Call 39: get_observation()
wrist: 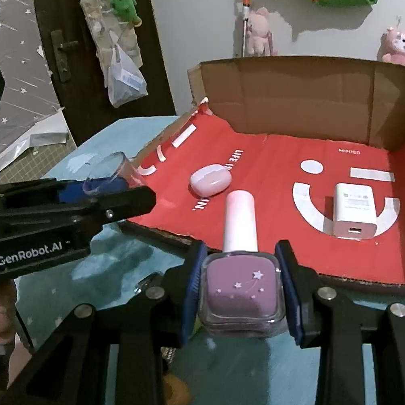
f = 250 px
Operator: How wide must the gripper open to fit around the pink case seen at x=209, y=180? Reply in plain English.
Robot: About 5.5 cm across.
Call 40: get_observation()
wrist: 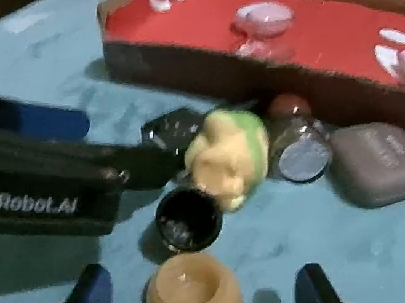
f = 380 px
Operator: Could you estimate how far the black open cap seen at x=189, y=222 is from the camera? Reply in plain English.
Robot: Roughly 15.0 cm from the viewpoint.
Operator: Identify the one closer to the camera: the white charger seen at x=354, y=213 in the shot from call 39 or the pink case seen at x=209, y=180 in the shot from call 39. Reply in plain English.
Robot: The white charger is in front.
